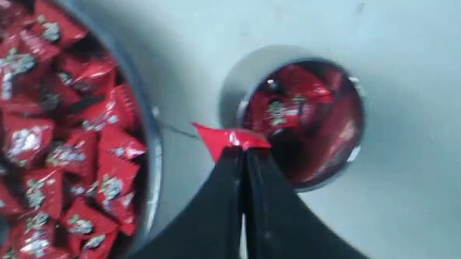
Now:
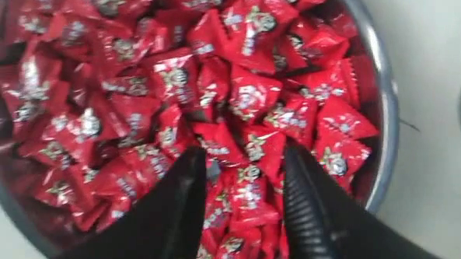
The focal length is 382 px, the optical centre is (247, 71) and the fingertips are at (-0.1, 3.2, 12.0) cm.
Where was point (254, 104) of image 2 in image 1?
[29, 148]
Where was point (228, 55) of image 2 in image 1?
out of view
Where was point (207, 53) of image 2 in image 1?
out of view
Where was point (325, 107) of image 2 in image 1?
[102, 136]
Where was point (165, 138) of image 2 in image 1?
out of view
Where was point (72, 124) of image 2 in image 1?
out of view
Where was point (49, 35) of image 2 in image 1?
out of view
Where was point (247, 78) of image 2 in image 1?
[19, 122]
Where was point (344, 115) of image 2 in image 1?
[119, 140]
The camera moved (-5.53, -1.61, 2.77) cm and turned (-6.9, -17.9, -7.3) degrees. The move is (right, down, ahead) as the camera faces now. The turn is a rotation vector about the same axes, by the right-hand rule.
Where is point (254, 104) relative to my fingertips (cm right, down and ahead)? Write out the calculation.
Match in image 1: (29, 148)
Lens distortion: small
With the camera's turn undone = (29, 148) rotated by (6.9, 17.9, 7.3) degrees = (165, 77)
Parallax in x = 165 − 254 = -89 px
Pixels from centre = 165 − 247 = -82 px
Depth = (focal length × move right − pixels from centre × move ahead) / parallax = (382 × (-5.53) − (-82) × 2.77) / (-89) = (-2112.46 − (-227.14)) / (-89) = -1885.32 / (-89) = 21.2 cm
Right of the camera = (x − centre x) × depth / focal length = (254 − 247) × 21.2 / 382 = 0.4 cm
Down from the camera = (y − centre y) × depth / focal length = (104 − 71) × 21.2 / 382 = 1.8 cm
From the fingertips = (right, down, depth) − fingertips = (0.4, 1.8, 21.2) − (-0.1, 3.2, 12.0) = (0.5, -1.4, 9.2) cm
Between the fingers? no
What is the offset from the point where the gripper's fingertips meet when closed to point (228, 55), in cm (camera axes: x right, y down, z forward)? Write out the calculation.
Match in image 1: out of view, so can't triangulate
Estimated depth ≈ 20.5 cm
Right of the camera = (x − centre x) × depth / focal length = (228 − 247) × 20.5 / 382 = -1.0 cm
Down from the camera = (y − centre y) × depth / focal length = (55 − 71) × 20.5 / 382 = -0.9 cm
From the fingertips = (right, down, depth) − fingertips = (-1.0, -0.9, 20.5) − (-0.1, 3.2, 12.0) = (-0.9, -4.1, 8.5) cm
Between the fingers? no
